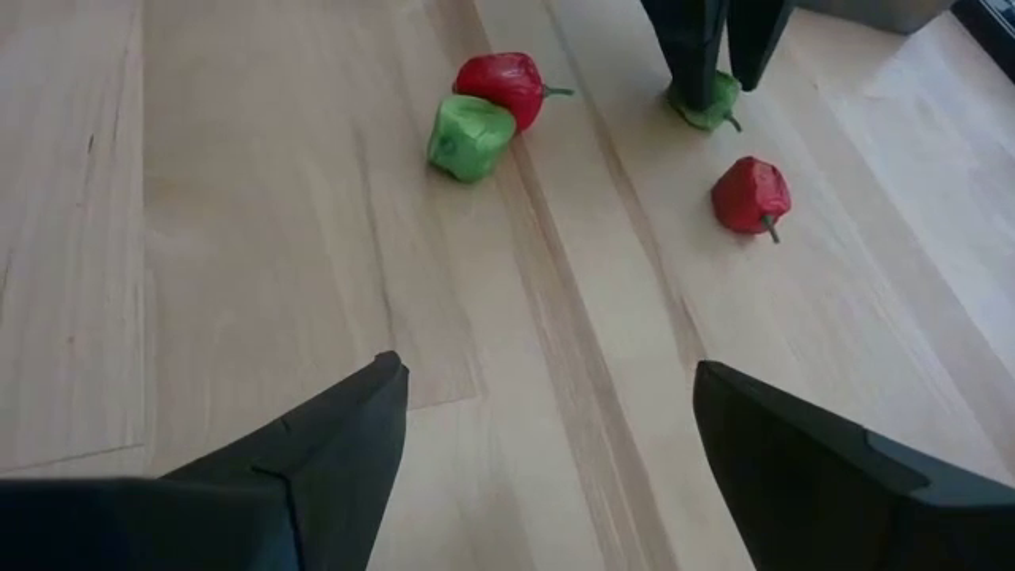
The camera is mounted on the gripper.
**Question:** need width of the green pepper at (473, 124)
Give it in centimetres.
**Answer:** About 2.6 centimetres

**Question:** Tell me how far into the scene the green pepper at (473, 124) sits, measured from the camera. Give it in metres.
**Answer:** About 0.188 metres

